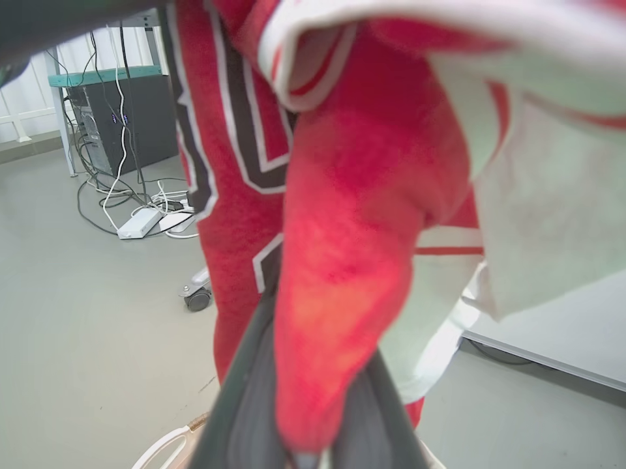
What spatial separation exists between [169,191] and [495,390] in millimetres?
1443

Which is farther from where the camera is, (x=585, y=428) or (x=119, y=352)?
(x=119, y=352)

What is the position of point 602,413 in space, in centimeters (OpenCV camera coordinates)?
(54.6, 34.0, 57.4)

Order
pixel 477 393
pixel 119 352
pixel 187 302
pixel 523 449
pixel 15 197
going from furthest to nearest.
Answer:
pixel 15 197 > pixel 187 302 > pixel 119 352 > pixel 477 393 > pixel 523 449

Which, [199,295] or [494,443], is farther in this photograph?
[199,295]

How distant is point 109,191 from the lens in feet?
4.963

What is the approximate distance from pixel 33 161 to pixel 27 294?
1.631 meters

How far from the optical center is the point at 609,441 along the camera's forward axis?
53.2 centimetres

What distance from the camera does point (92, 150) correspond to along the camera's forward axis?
1.628m

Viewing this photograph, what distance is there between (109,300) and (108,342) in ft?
0.544

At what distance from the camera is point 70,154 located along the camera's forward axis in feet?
5.699

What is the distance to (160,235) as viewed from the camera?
1168 millimetres

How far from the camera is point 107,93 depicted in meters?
1.521

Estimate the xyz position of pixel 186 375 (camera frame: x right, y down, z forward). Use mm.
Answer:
(-267, 298, 667)

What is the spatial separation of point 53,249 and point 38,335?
0.461m

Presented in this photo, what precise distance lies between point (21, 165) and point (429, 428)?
2598 mm

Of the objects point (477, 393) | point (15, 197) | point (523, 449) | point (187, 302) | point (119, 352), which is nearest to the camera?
point (523, 449)

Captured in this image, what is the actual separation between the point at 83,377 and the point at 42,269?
548 millimetres

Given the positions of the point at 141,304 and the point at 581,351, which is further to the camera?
the point at 141,304

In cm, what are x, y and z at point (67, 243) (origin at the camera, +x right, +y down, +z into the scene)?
(-89.3, 3.2, 113.3)

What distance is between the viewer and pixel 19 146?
200.7 cm

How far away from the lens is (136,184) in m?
1.564

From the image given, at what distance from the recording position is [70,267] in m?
1.006
